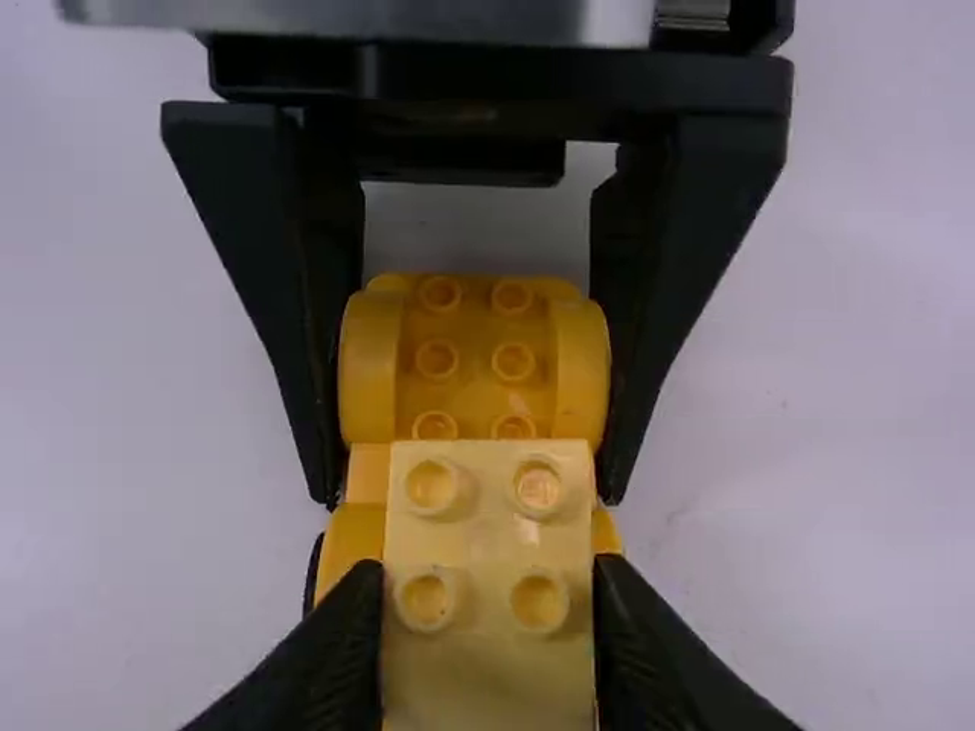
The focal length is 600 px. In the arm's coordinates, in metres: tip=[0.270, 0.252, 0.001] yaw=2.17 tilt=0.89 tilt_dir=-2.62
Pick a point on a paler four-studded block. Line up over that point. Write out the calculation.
Paler four-studded block: pixel (489, 524)
Spot straight below the gripper: (493, 591)
Error right in the picture ≈ -0.001 m
Error up in the picture ≈ 0.009 m
Picture right, in the arm's axes = (cos(yaw), sin(yaw)) = (cos(2.17), sin(2.17)) = (-0.564, 0.826)
Picture up, in the arm's axes = (-sin(yaw), cos(yaw)) = (-0.826, -0.564)
Move = error right × picture right + error up × picture up = -0.001 × (-0.564, 0.826) + 0.009 × (-0.826, -0.564) = (-0.007, -0.006) m
Target = tip + move = (0.270, 0.252) + (-0.007, -0.006) = (0.263, 0.246) m
Length of the move = √((-0.007)² + (-0.006)²) = 0.009 m
Lined up before moving (within 0.02 m)? 0.009 < 0.02, so yes
